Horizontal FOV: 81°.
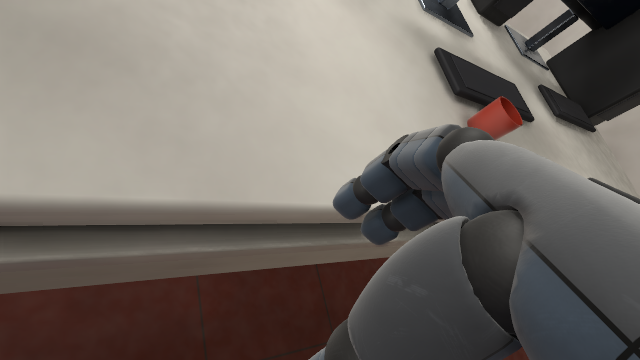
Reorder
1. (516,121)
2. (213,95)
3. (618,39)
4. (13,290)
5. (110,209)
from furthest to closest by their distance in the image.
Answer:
1. (618,39)
2. (516,121)
3. (13,290)
4. (213,95)
5. (110,209)

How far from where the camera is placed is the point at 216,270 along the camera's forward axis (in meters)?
0.88

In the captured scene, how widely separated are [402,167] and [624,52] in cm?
201.9

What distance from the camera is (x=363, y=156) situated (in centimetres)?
60.4

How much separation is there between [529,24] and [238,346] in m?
3.92

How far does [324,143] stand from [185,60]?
0.721 ft

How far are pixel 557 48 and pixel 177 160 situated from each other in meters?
3.97

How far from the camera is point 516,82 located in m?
1.37

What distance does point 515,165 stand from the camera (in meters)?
0.08

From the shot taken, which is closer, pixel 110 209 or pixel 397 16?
pixel 110 209

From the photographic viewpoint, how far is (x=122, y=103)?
396mm

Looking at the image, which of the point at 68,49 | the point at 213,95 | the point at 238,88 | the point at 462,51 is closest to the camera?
the point at 68,49

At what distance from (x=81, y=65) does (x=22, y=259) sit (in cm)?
19.8

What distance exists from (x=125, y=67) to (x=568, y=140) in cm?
153.3

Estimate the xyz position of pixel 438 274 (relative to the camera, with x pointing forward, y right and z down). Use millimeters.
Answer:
(69, 22, 17)

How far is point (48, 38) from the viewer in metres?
0.38

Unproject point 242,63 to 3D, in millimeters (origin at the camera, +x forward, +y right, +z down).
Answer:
(537, -111, -167)

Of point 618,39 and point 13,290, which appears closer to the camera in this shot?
point 13,290

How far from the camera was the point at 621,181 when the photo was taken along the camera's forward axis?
1.63m

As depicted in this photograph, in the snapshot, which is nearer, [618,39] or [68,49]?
[68,49]

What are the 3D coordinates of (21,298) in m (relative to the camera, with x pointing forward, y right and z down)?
(0.853, -0.679, 0.269)

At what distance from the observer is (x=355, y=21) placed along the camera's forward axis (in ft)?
2.69

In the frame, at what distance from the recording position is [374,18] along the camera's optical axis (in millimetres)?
886
